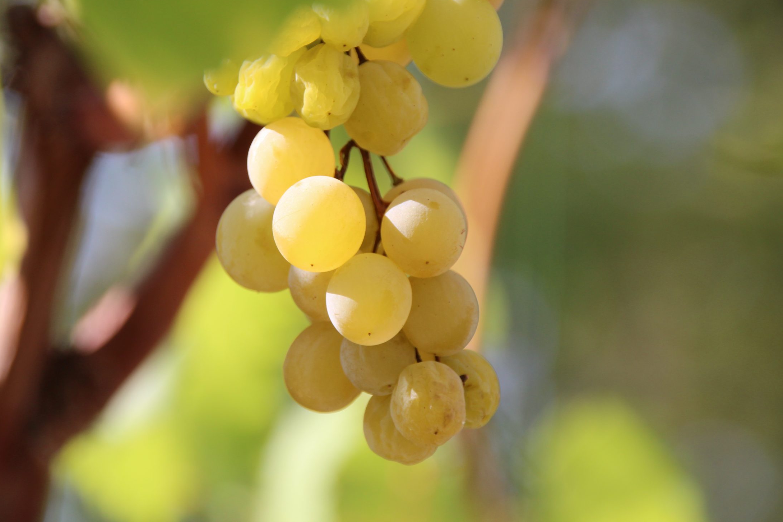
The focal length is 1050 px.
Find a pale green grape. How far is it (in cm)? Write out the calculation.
Pixel: (251, 244)
Endpoints: (237, 197), (264, 291)
Size in pixels = √((264 − 237)² + (291 − 197)²) = 98 px
Actual size ≈ 1.6 cm
Distance from the camera = focal length × actual size ÷ size in pixels = 1050 × 1.6 ÷ 98 = 17.1 cm
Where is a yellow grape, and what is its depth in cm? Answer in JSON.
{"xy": [456, 37], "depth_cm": 16.2}
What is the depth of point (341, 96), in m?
0.150
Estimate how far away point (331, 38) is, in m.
0.150
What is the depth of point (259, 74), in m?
0.154
